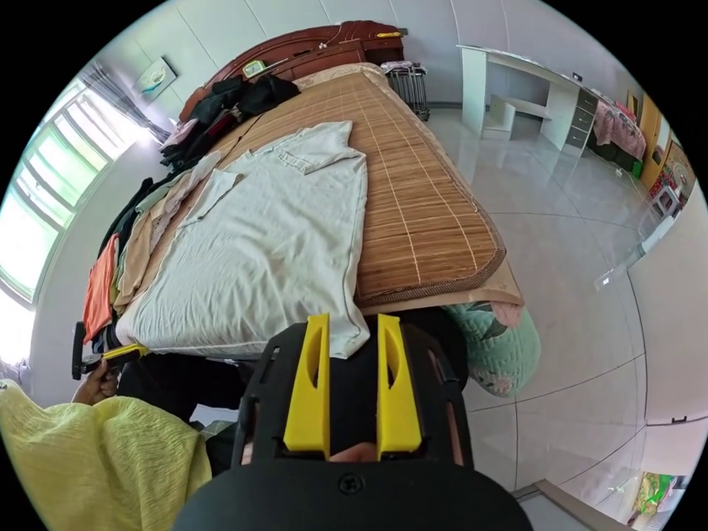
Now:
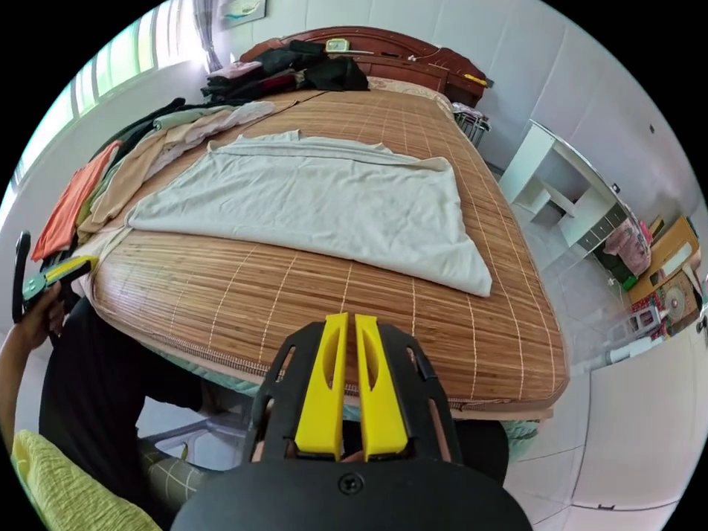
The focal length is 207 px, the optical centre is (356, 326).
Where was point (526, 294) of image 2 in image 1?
[429, 196]
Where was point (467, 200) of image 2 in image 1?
[373, 150]
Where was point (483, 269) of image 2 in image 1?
[358, 198]
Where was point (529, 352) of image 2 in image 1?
[424, 241]
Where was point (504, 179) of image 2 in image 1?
[465, 111]
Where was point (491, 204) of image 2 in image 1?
[399, 141]
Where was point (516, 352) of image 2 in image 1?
[405, 246]
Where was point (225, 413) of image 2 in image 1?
hidden
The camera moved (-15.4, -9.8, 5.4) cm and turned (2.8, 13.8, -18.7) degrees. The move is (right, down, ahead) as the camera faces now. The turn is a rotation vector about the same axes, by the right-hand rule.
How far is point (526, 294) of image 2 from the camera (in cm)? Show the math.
In image 1: (429, 196)
Lens distortion: too large to triangulate
Estimated depth ≈ 24.3 cm
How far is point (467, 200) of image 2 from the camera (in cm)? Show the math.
In image 1: (373, 150)
Lens distortion: too large to triangulate
Estimated depth ≈ 33.3 cm
